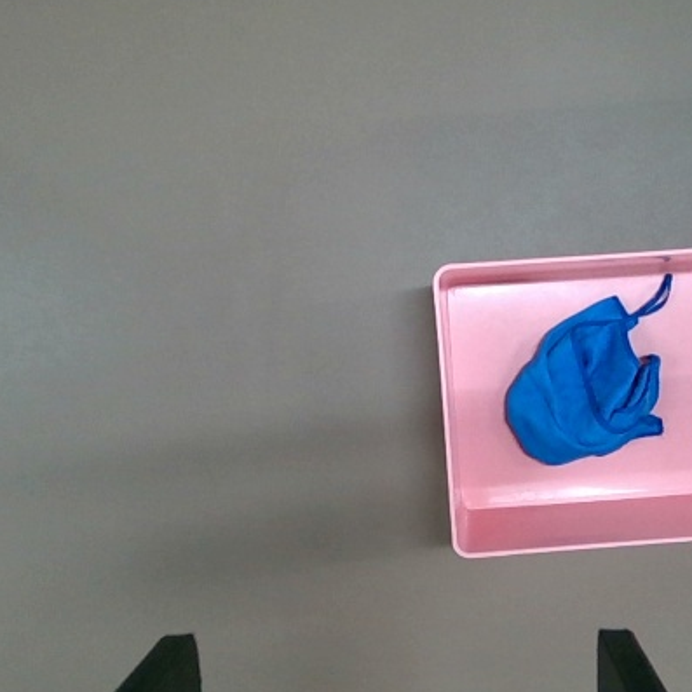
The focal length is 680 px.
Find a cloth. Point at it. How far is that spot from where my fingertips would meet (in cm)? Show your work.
Where the fingertips would meet: pixel (399, 644), depth ≈ 16.4 cm
Cloth: pixel (581, 400), depth ≈ 61.2 cm
Ahead = object depth − fingertip depth = 61.2 − 16.4 = 44.8 cm
Right of the fingertips ≈ 13.5 cm
Down from the fingertips ≈ -5.8 cm
Straight-line distance = √(ahead² + right² + down²) = √(44.8² + 13.5² + (-5.8)²) = 47.1 cm
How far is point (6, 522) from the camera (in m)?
0.659
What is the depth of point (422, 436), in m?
0.645
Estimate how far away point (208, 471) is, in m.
0.651
